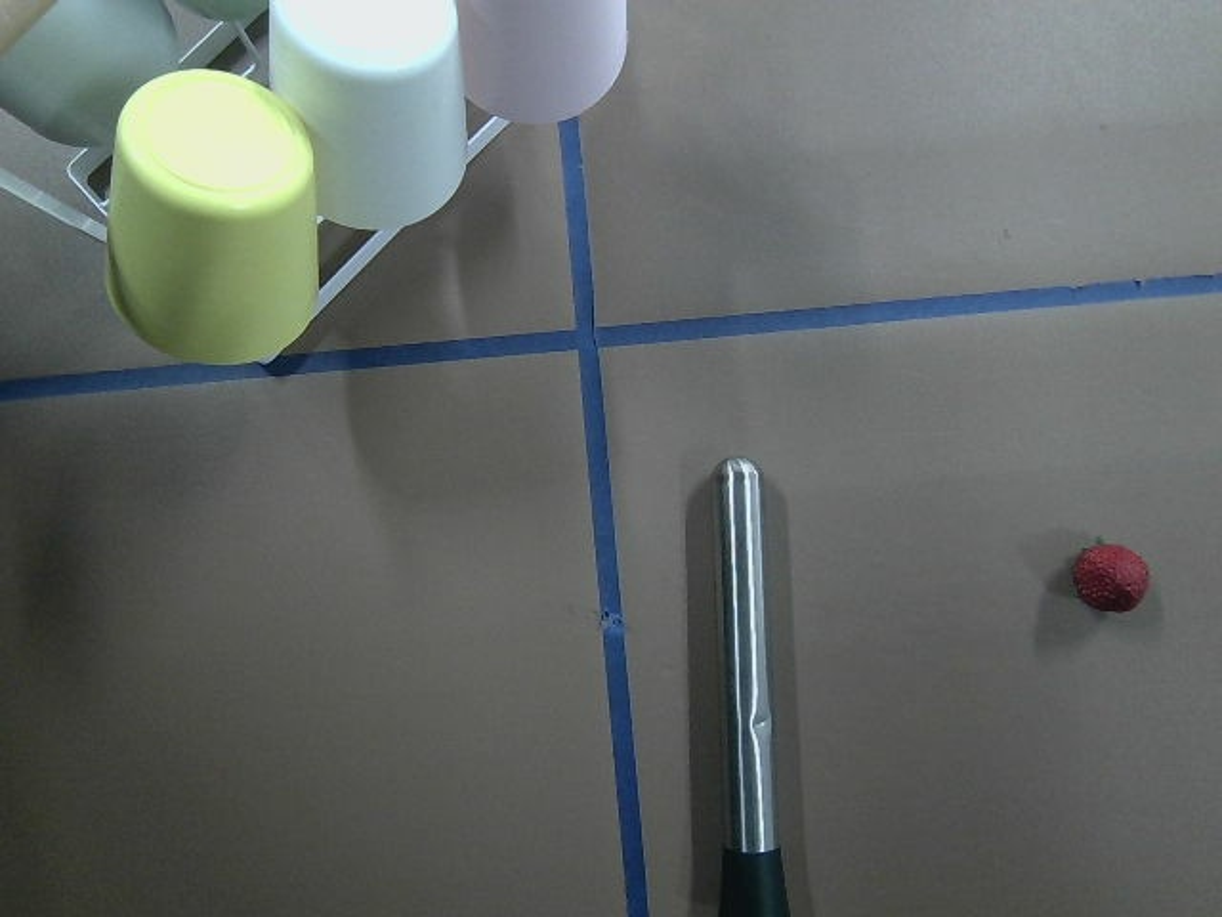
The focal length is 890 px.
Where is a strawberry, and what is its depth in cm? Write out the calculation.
Pixel: (1110, 572)
Edge pixels: (1107, 611), (1114, 544)
Size in the image = √((1114 - 1107)² + (611 - 544)²) = 67 px
Physical size ≈ 3.0 cm
Distance from the camera = focal length × physical size / size in the image = 890 × 3.0 / 67 = 39.9 cm
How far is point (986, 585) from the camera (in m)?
0.414
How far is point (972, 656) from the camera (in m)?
0.412
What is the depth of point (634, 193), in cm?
42.7
